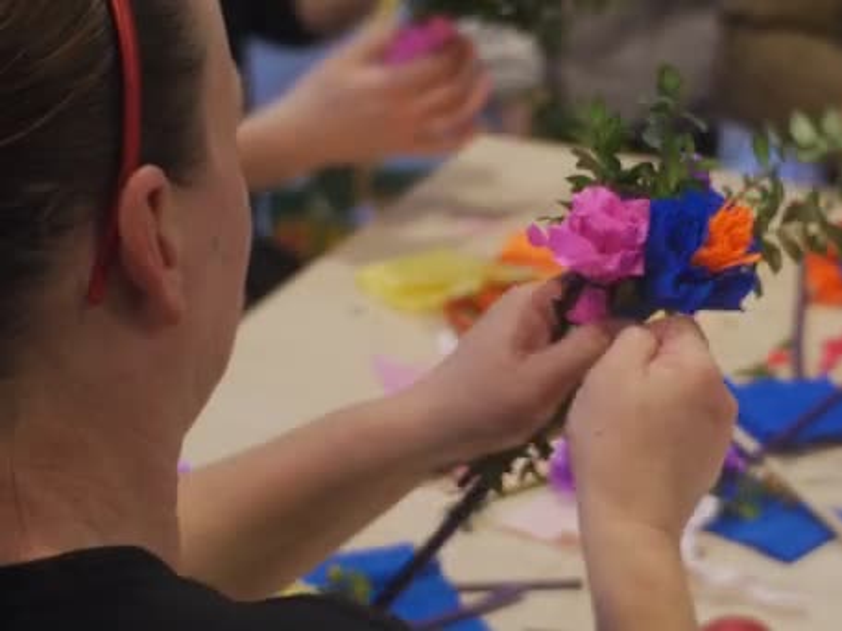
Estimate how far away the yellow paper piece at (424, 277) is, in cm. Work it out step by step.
Edges: (358, 287), (492, 262)
Real span ≈ 8.3 cm
Apparent span = √((492 − 358)² + (287 − 262)²) = 136 px
Focal length ≈ 2510 px
Depth = focal length × real span / apparent span = 2510 × 8.3 / 136 = 153.2 cm
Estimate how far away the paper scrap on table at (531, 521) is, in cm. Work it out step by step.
Edges: (497, 508), (578, 526)
Real span ≈ 4.3 cm
Apparent span = √((578 − 497)² + (526 − 508)²) = 83 px
Depth = focal length × real span / apparent span = 2510 × 4.3 / 83 = 130.0 cm
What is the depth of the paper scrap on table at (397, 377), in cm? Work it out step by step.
Edges: (374, 371), (421, 371)
Real span ≈ 2.7 cm
Apparent span = 421 − 374 = 47 px
Depth = focal length × real span / apparent span = 2510 × 2.7 / 47 = 144.2 cm
